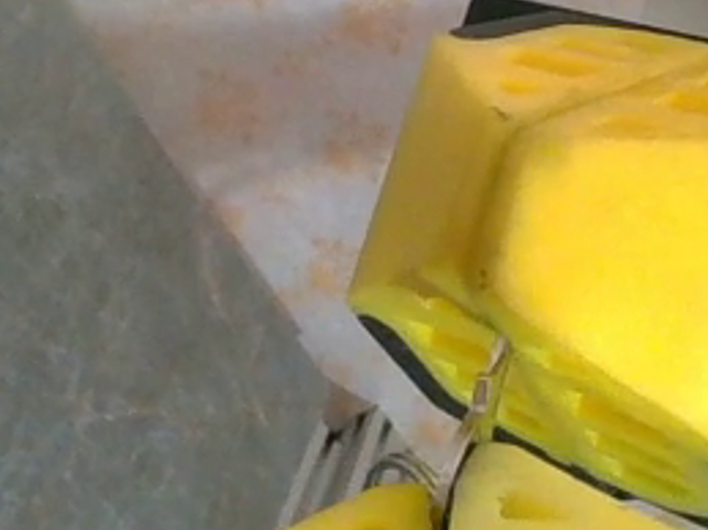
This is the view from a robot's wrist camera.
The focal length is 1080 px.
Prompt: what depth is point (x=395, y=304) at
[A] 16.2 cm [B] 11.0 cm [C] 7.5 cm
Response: [B] 11.0 cm

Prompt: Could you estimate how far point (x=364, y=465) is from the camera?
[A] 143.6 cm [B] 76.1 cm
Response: [B] 76.1 cm

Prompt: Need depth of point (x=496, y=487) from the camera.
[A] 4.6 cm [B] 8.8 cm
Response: [B] 8.8 cm

